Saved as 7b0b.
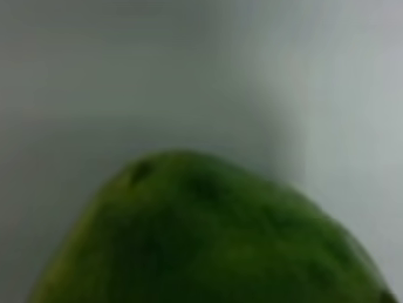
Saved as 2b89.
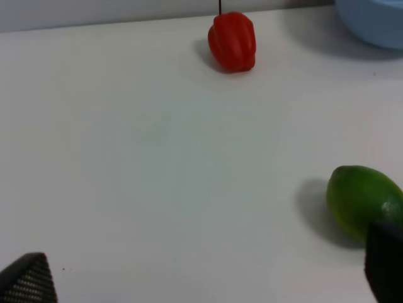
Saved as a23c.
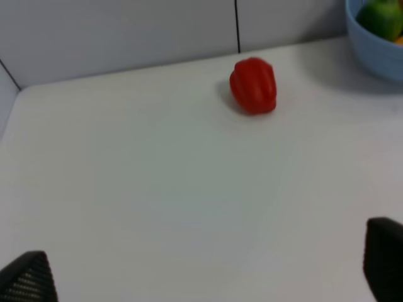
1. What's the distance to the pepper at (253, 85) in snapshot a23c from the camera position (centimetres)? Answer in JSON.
{"result_cm": 53.6}
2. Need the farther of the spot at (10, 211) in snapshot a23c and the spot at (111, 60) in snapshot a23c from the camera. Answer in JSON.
{"result": "spot at (111, 60) in snapshot a23c"}
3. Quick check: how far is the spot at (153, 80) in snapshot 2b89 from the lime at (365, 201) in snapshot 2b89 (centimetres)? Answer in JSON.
{"result_cm": 33.2}
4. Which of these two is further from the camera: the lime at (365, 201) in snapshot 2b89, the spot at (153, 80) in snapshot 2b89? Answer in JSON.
{"result": "spot at (153, 80) in snapshot 2b89"}
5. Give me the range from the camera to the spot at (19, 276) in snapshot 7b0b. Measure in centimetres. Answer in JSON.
{"result_cm": 12.7}
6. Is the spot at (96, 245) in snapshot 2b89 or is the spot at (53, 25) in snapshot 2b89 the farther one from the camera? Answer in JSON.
{"result": "spot at (53, 25) in snapshot 2b89"}
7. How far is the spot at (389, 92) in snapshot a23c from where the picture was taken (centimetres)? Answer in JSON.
{"result_cm": 56.1}
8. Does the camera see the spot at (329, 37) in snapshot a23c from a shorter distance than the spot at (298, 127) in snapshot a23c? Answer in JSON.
{"result": false}
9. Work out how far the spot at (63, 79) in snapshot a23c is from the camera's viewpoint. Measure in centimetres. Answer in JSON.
{"result_cm": 68.2}
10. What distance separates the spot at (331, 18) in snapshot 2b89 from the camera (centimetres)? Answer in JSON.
{"result_cm": 63.0}
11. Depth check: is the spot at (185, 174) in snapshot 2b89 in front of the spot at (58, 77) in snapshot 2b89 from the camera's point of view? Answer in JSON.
{"result": true}
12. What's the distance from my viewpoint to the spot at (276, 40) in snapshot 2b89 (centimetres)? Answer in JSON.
{"result_cm": 59.9}
